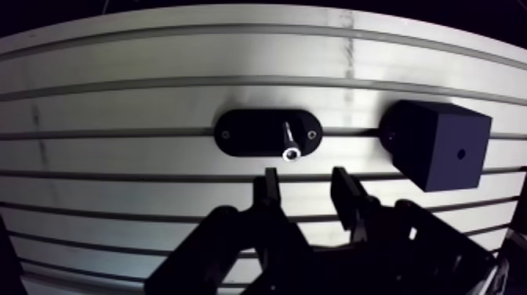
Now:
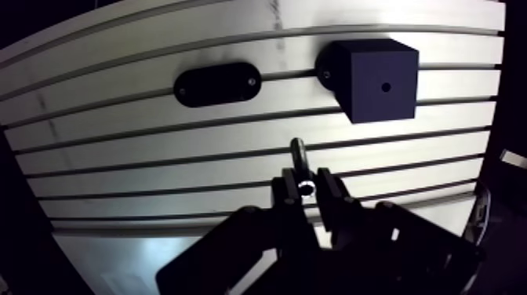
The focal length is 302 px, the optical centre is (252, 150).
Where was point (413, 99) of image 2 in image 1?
[480, 168]
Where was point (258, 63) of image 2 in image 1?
[321, 114]
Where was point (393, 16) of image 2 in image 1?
[456, 80]
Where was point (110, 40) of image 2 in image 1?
[143, 53]
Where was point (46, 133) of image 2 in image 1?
[34, 157]
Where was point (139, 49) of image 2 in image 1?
[179, 72]
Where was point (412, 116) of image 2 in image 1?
[476, 185]
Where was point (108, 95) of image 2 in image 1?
[125, 123]
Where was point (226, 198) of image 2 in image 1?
[249, 269]
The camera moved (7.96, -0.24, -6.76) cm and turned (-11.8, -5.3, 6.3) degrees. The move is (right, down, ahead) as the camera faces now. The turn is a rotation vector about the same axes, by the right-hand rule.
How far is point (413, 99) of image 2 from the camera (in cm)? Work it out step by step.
Match in image 1: (480, 168)
Lens distortion: too large to triangulate
Estimated depth ≈ 27.8 cm
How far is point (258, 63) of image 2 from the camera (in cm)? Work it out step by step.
Match in image 1: (321, 114)
Lens distortion: small
Corrected for the turn = (321, 114) rotated by (11.8, 5.3, -6.3) degrees = (347, 37)
Parallax in x = 347 - 258 = 89 px
Pixels from centre = 347 - 252 = 95 px
Depth = (focal length × move right - pixels from centre × move ahead) / parallax = (302 × 7.96 - 95 × (-6.76)) / 89 = (2403.92 - (-642.2)) / 89 = 3046.12 / 89 = 34.2 cm
